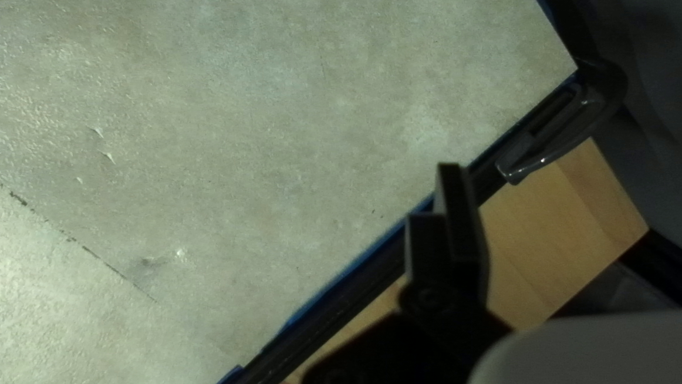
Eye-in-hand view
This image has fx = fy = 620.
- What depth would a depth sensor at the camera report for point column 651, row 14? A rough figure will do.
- 42 cm
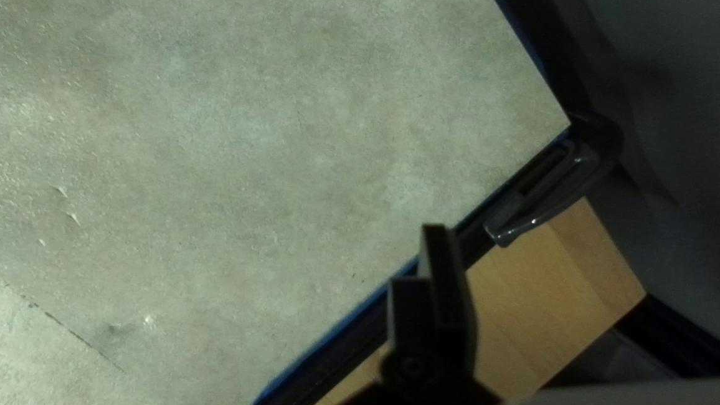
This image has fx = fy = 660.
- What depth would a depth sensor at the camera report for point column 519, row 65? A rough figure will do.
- 40 cm
